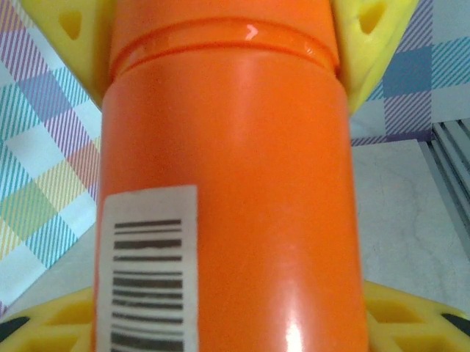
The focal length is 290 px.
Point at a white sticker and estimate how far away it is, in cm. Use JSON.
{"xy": [147, 281], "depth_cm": 4.8}
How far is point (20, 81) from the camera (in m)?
0.581
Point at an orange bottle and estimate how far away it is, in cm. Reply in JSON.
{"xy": [224, 103], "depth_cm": 4.9}
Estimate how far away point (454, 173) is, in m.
0.476
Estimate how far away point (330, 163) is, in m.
0.053
